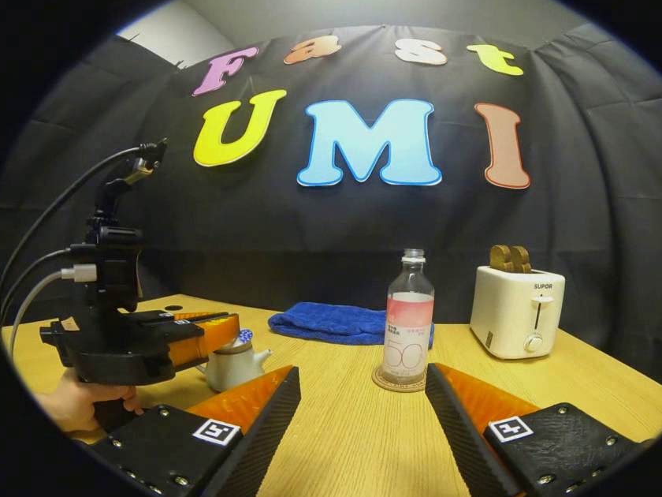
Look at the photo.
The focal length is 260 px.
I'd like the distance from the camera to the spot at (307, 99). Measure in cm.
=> 63.8 cm
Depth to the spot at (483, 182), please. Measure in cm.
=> 52.6 cm
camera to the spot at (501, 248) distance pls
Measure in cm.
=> 37.7 cm
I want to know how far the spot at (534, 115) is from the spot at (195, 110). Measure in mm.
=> 1176 mm
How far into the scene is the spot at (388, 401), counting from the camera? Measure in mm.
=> 243 mm
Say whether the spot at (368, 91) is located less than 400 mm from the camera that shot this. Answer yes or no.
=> no
